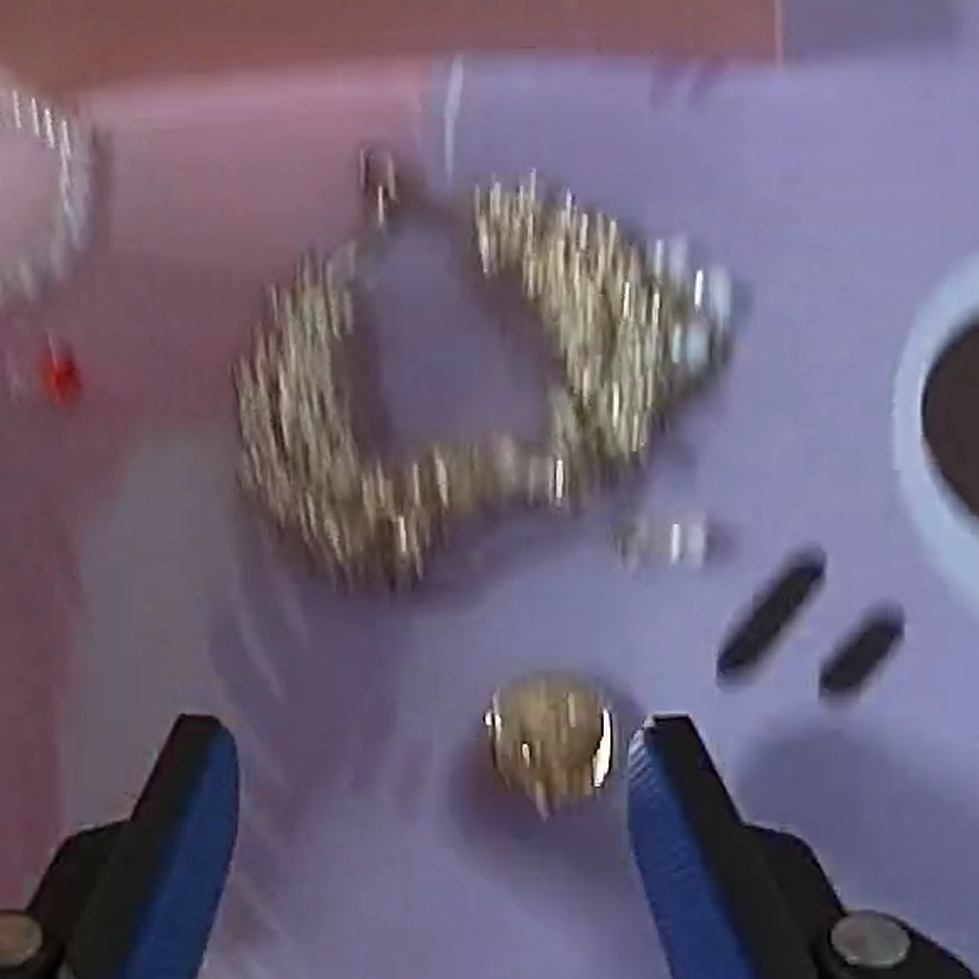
What's the distance from my viewpoint to the small gold charm at 545,729? Use a full sentence.

In this image, the depth of the small gold charm at 545,729 is roughly 14.6 cm.

Would the small gold charm at 545,729 make it through a 3 cm-wide passage?

Yes

